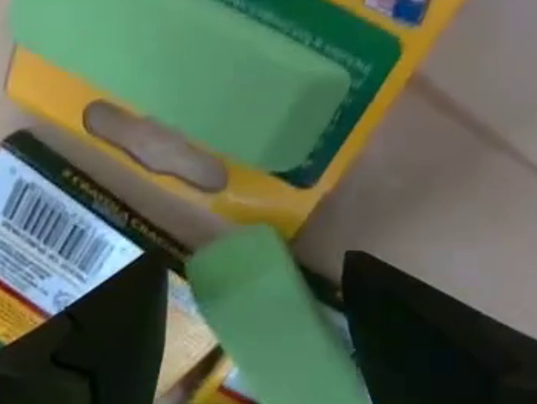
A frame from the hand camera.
Measured from the fingertips, the barcode box at (32, 238) is 5.9 cm away.
Measured from the fingertips, the short green stick at (253, 321) is 1.1 cm away.
